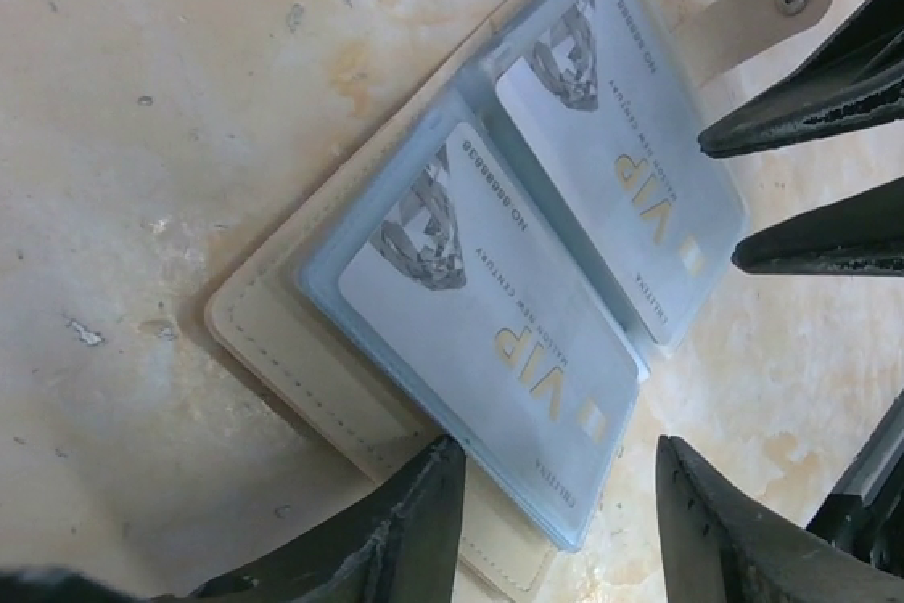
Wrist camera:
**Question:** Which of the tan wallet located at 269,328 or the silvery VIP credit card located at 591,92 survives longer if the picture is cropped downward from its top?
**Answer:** the tan wallet

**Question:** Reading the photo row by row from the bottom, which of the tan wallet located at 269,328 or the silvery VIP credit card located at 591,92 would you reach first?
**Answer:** the tan wallet

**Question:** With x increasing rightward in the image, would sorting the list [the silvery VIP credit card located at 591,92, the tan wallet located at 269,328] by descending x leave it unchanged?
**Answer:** yes

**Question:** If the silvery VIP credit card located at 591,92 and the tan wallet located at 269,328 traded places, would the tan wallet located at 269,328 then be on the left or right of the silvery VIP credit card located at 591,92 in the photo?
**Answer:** right

